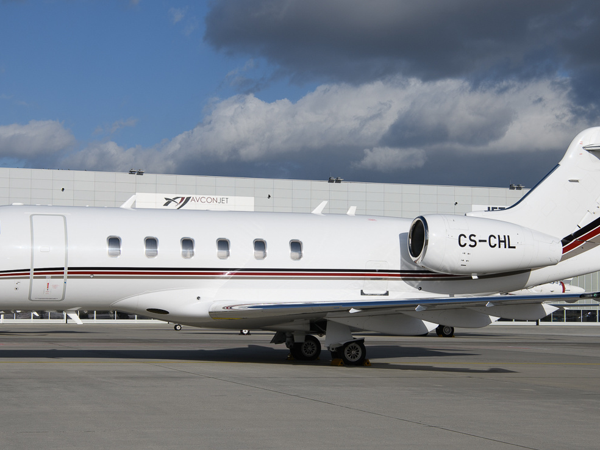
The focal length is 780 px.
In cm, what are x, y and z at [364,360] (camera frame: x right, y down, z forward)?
(157, 330, 1899)

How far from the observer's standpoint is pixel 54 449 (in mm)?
7293

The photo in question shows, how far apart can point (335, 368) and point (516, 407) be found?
7332 mm

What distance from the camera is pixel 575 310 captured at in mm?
73372

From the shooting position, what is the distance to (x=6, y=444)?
7.47 metres

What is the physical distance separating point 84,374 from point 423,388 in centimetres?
642

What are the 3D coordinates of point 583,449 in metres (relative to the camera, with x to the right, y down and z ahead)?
(2.81, 2.23, 7.64)

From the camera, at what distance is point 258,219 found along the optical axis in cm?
1969

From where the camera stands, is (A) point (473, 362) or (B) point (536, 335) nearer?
(A) point (473, 362)

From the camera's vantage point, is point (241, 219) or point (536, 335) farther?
point (536, 335)

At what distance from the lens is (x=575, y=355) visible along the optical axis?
2529 centimetres

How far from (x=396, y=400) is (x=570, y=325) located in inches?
2413

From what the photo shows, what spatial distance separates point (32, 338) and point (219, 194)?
3189cm

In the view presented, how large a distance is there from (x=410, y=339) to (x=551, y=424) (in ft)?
88.7

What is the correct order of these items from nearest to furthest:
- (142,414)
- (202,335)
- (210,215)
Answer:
1. (142,414)
2. (210,215)
3. (202,335)

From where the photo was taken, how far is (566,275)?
837 inches

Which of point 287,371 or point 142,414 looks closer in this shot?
point 142,414

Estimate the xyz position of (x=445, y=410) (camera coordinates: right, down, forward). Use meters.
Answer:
(1.98, 2.53, 10.56)

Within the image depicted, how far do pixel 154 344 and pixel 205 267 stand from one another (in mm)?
11146

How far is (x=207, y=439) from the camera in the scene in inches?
313

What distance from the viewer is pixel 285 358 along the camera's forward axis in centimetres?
2138

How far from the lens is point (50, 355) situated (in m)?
20.4

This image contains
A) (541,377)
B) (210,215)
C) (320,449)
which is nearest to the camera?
(320,449)
